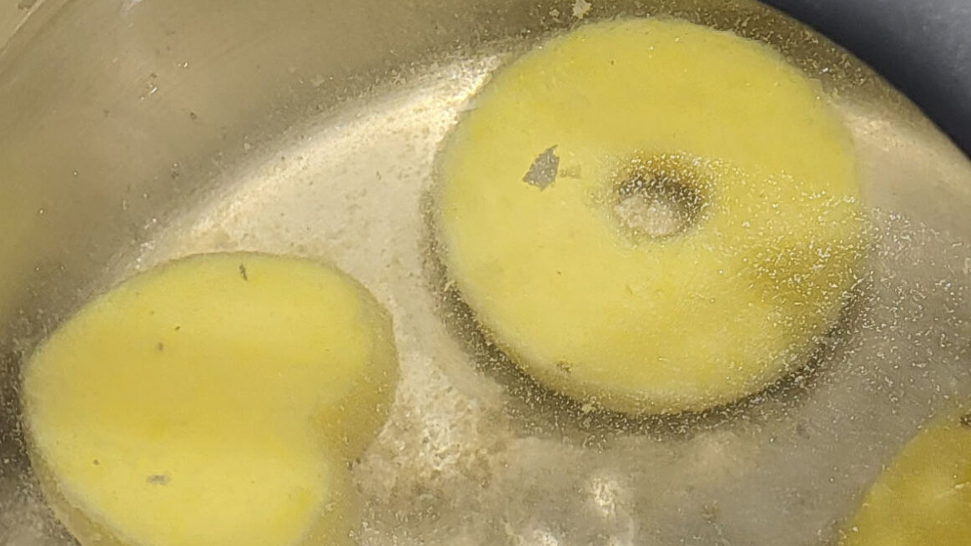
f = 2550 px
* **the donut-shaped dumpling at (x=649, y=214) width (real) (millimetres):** 73
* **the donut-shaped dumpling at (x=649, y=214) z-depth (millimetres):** 482
